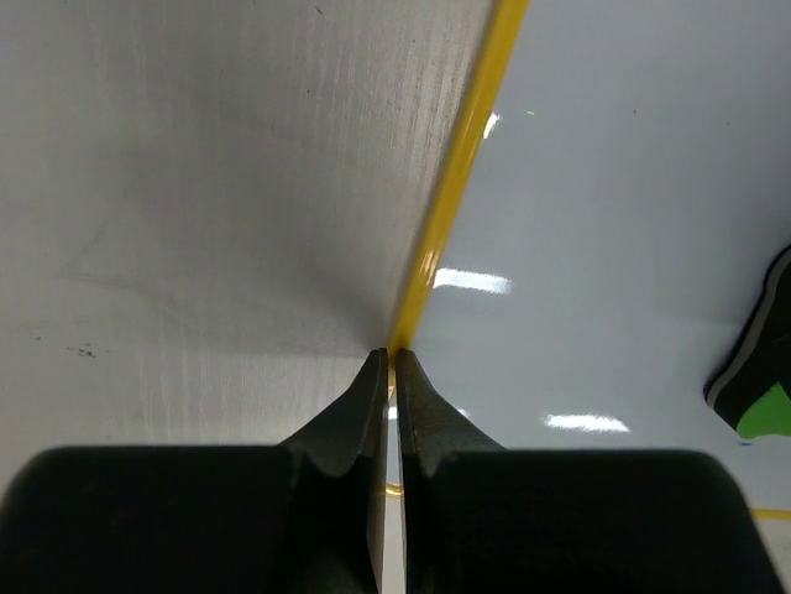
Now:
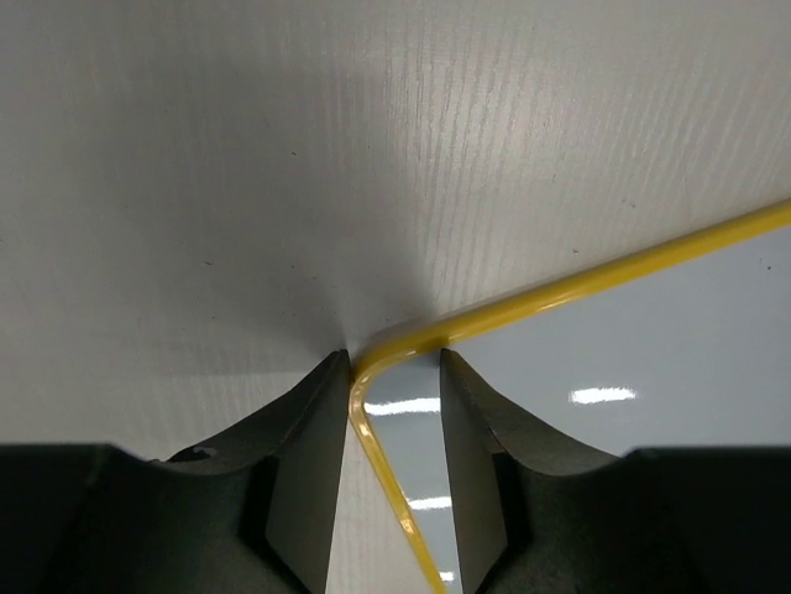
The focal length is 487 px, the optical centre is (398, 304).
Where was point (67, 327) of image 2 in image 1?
[124, 56]
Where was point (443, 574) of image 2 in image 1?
hidden
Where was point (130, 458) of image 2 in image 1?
on the gripper
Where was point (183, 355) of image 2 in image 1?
[253, 130]
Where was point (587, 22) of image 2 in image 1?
out of view
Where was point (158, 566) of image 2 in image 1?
on the gripper
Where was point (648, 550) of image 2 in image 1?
on the gripper
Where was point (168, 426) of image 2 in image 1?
[214, 227]
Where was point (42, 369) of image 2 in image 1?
[81, 112]
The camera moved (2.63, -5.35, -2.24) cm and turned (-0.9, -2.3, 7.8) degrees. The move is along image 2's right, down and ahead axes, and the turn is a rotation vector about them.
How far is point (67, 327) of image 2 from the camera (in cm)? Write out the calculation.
Same point in image 1: (124, 56)
Lens distortion: small
Without the rotation = (124, 56) rotated by (0.9, 2.3, -7.8) degrees = (116, 90)
Disparity in y = 90 − 327 = -237 px
Pixels from centre = 90 − 304 = -214 px
Depth = (focal length × move down − pixels from centre × move ahead) / disparity = (487 × (-5.35) − (-214) × (-2.24)) / (-237) = (-2605.45 − 479.36) / (-237) = -3084.81 / (-237) = 13.0 cm
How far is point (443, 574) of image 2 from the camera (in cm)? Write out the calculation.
Same point in image 1: hidden, so can't triangulate
Depth ≈ 21.4 cm
